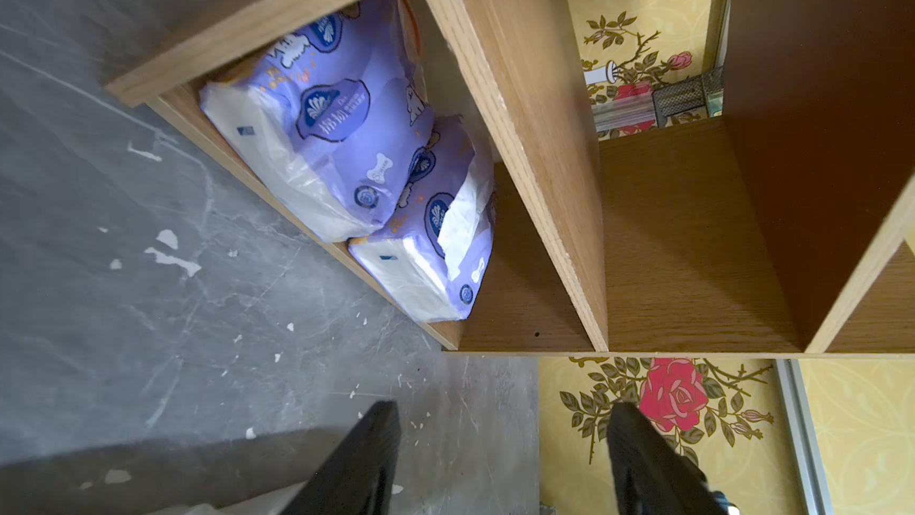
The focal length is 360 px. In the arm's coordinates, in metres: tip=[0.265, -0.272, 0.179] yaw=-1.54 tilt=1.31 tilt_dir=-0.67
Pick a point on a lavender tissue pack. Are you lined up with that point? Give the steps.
Lavender tissue pack: pixel (323, 115)
Where the gripper would land if lowered straight down: (135, 400)
Gap right in the picture ≈ 0.012 m
Gap up in the picture ≈ 0.130 m
Picture right, in the arm's axes = (cos(yaw), sin(yaw)) = (cos(-1.54), sin(-1.54)) = (0.031, -1.000)
Picture up, in the arm's axes = (-sin(yaw), cos(yaw)) = (1.000, 0.031)
Move = gap right × picture right + gap up × picture up = 0.012 × (0.031, -1.000) + 0.130 × (1.000, 0.031) = (0.130, -0.008) m
New position = tip + move = (0.265, -0.272) + (0.130, -0.008) = (0.395, -0.280) m
Length of the move = √(0.130² + (-0.008)²) = 0.130 m
Lined up (within 0.02 m)? 0.130 ≥ 0.02, so no
